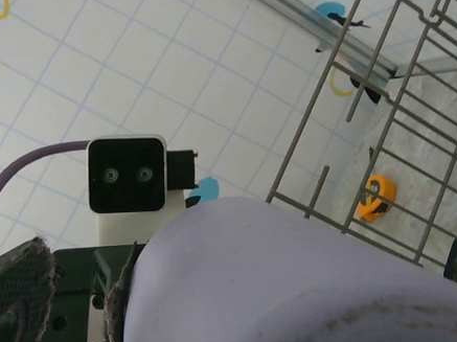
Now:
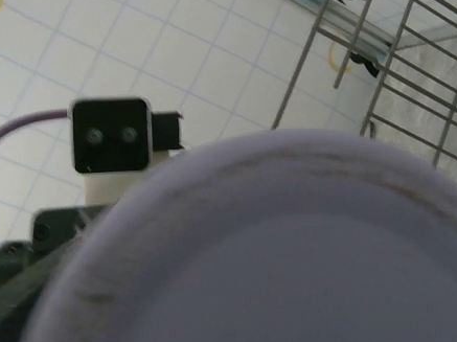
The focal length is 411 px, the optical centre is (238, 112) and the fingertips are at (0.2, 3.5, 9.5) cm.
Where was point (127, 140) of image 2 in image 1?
[142, 180]
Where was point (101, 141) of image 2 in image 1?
[117, 180]
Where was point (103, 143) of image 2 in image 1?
[118, 182]
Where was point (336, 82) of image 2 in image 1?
[348, 116]
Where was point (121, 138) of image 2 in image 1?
[137, 178]
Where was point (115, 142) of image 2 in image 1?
[130, 181]
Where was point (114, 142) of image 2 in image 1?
[129, 181]
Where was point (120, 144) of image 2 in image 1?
[135, 184]
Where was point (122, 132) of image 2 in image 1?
[138, 171]
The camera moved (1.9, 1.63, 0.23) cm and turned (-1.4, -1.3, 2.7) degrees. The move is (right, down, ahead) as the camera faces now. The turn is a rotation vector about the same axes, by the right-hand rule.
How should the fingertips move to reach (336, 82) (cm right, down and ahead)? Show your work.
In image 1: (348, 116)
Lens distortion: small
With the camera's turn undone = (348, 116) rotated by (1.4, 1.3, -2.7) degrees = (358, 101)
Disparity in x = 358 - 336 = 22 px
Pixels from centre = 358 - 238 = 120 px
Depth = (focal length * move right - pixels from centre * move ahead) / disparity = (411 * 1.9 - 120 * 0.23) / 22 = (780.9 - 27.6) / 22 = 753.3 / 22 = 34.2 cm
Right of the camera = (x - centre x) * depth / focal length = (336 - 238) * 34.2 / 411 = 8.2 cm
Down from the camera = (y - centre y) * depth / focal length = (82 - 112) * 34.2 / 411 = -2.5 cm
Offset = (right, down, depth) - fingertips = (8.2, -2.5, 34.2) - (0.2, 3.5, 9.5) = (8.0, -6.0, 24.7) cm
Between the fingers? no
